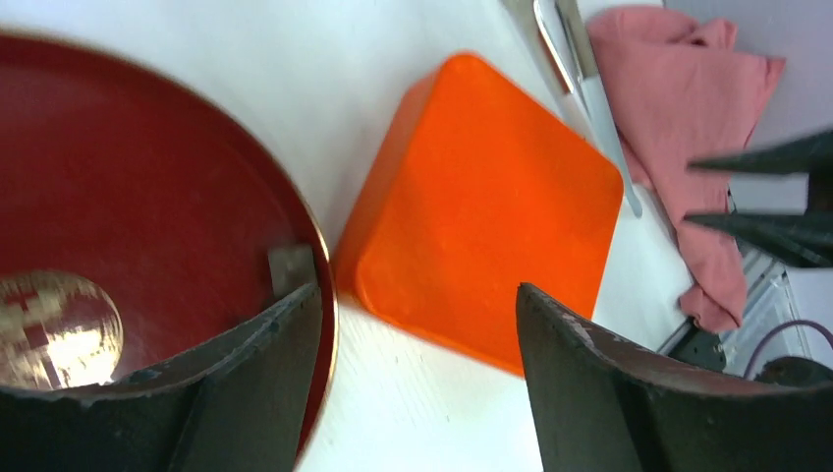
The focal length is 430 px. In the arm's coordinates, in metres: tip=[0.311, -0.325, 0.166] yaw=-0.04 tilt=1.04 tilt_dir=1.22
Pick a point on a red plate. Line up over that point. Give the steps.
Red plate: pixel (151, 204)
Going straight down, the gripper lands at: (313, 282)
Offset right in the image ≈ -0.094 m
Offset up in the image ≈ 0.045 m
Image right, in the arm's axes = (cos(yaw), sin(yaw)) = (cos(-0.04), sin(-0.04)) = (0.999, -0.040)
Image up, in the arm's axes = (-sin(yaw), cos(yaw)) = (0.040, 0.999)
Move = offset right × image right + offset up × image up = -0.094 × (0.999, -0.040) + 0.045 × (0.040, 0.999) = (-0.092, 0.049) m
Goal = tip + move = (0.311, -0.325) + (-0.092, 0.049) = (0.219, -0.276) m
Length of the move = √((-0.092)² + 0.049²) = 0.104 m
Already lined up (within 0.02 m)? 0.104 ≥ 0.02, so no
